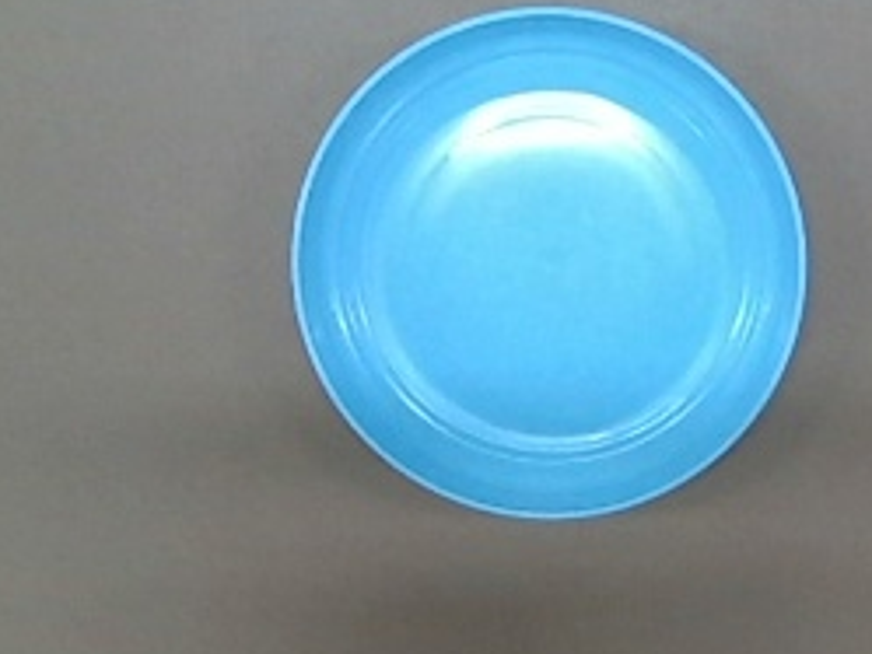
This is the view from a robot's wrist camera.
The blue plate has a width of 199mm.
Judging by eye, the blue plate is 544mm from the camera.
